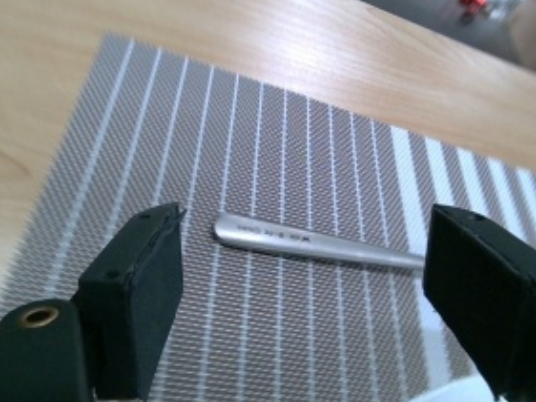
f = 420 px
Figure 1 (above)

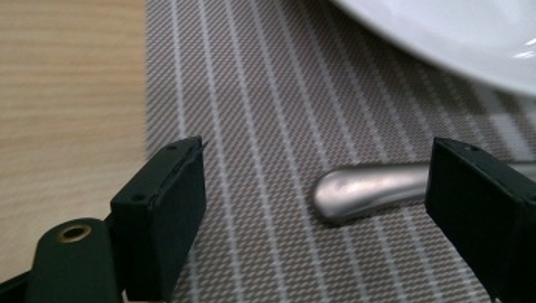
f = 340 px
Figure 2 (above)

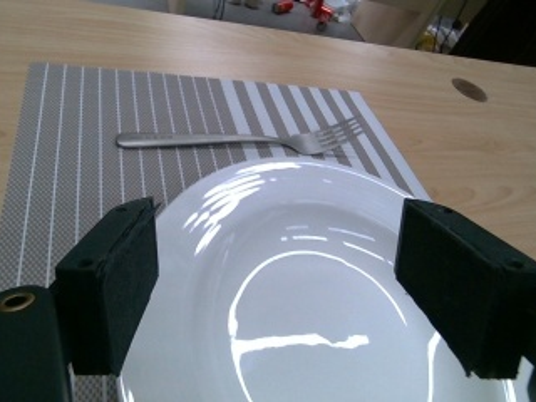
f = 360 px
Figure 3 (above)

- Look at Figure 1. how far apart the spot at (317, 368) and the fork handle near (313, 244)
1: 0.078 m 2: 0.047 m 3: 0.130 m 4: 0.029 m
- 2
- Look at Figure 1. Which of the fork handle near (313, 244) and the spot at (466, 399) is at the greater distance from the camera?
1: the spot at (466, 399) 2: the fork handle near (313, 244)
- 2
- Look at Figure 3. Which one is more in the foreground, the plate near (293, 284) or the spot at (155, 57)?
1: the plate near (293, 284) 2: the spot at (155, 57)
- 1
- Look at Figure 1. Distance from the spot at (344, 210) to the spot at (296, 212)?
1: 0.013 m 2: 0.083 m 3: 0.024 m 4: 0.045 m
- 3
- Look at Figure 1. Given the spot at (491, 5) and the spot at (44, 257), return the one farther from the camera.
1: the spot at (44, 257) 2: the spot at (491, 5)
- 2
